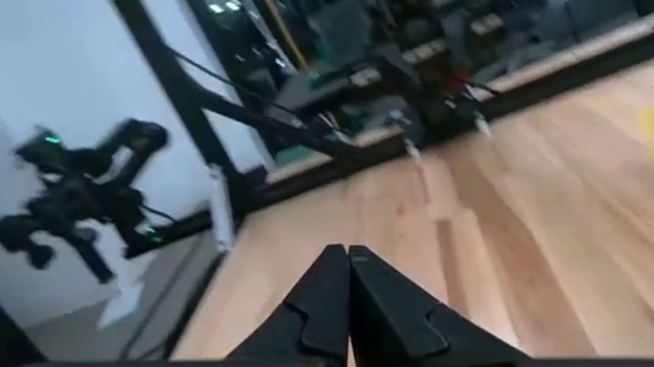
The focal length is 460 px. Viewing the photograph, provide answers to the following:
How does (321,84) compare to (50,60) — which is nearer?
(321,84)

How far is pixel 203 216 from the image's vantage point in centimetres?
90.1

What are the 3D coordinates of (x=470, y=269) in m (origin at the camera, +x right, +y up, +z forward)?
(0.132, -0.080, 0.434)

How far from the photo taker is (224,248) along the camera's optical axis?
0.738 meters

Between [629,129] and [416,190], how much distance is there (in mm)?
246

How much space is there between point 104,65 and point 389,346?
264.6 centimetres

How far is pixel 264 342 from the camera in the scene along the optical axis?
0.062 meters

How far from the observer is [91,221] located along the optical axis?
2.631 feet

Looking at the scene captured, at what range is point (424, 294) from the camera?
7.8 centimetres

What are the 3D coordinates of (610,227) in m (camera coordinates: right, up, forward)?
(0.240, -0.037, 0.402)

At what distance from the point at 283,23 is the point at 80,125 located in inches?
58.63

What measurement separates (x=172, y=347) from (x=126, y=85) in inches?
85.99

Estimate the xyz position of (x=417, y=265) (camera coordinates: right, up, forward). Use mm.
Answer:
(91, -83, 474)

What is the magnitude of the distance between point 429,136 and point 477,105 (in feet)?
0.287

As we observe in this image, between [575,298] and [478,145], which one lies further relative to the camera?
[478,145]

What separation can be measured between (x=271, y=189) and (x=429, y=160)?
30.1 cm

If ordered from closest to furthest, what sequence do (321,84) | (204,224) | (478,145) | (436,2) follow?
(436,2) < (478,145) < (204,224) < (321,84)

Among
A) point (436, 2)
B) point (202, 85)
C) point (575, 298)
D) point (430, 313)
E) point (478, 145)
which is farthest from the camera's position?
point (202, 85)

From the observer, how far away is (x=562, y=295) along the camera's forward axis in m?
0.361

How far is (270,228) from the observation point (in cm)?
73.8

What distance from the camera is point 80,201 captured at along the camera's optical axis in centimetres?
78.9

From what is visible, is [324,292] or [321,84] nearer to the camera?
[324,292]

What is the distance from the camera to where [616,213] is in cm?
41.4
